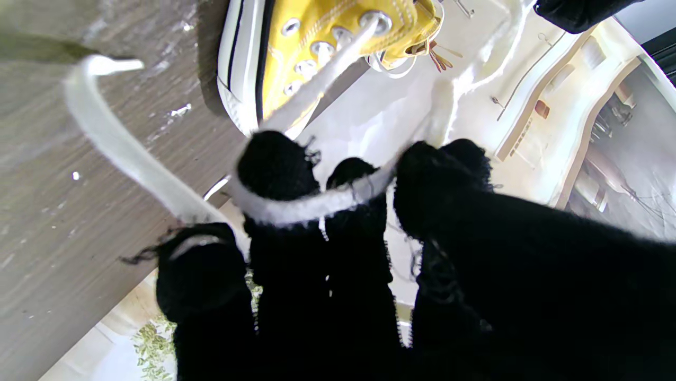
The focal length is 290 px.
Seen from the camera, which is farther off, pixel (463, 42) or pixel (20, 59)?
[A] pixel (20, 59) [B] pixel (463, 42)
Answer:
B
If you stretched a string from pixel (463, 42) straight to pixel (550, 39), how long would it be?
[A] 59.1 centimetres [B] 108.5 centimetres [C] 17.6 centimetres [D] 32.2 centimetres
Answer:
D
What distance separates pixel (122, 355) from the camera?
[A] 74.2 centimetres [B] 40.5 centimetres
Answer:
B
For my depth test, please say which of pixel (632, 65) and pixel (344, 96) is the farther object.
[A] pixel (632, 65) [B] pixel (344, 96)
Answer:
A
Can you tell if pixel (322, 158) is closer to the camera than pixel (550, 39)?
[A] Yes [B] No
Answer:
A
